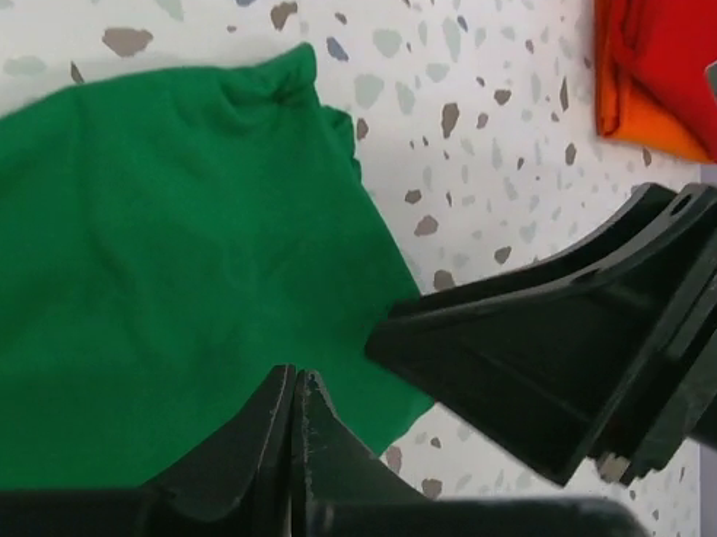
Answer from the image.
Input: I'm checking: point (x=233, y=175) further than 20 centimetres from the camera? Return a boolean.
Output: True
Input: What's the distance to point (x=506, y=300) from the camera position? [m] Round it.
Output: 0.20 metres.
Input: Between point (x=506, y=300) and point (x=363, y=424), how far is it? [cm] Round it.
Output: 10 centimetres.
